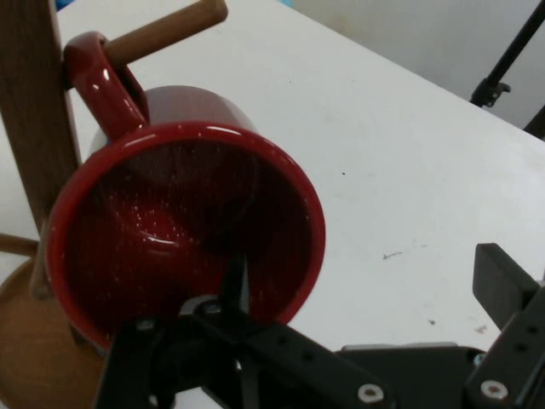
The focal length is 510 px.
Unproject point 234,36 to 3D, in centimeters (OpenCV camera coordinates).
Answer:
(-4.5, -19.6, 60.5)

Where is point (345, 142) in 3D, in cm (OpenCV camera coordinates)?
(7.7, -6.5, 54.9)

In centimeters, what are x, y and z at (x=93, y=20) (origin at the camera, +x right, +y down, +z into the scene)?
(-19.7, -20.1, 56.9)

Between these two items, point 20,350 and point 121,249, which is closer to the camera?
point 121,249

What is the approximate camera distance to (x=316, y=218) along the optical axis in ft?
0.651

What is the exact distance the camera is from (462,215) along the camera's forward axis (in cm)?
52.7

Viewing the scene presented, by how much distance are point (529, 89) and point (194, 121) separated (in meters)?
0.995

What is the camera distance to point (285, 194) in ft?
0.722

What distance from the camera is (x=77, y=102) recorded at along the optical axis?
0.505 m

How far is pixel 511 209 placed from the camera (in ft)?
1.786

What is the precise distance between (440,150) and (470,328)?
8.04 inches

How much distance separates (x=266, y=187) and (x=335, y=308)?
226 mm

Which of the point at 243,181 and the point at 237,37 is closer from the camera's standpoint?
the point at 243,181

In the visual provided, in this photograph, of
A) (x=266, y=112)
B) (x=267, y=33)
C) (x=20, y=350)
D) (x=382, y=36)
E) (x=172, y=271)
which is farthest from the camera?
(x=382, y=36)

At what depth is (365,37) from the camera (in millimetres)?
1102

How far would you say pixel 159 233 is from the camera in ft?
0.839

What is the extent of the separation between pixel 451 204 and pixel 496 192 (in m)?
0.060

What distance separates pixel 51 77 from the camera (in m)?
0.178

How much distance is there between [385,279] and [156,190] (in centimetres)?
27.9

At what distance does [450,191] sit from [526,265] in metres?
0.102

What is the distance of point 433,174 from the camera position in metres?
0.550

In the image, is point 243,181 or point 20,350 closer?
point 243,181

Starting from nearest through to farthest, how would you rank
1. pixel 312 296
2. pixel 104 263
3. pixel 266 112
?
pixel 104 263 < pixel 312 296 < pixel 266 112
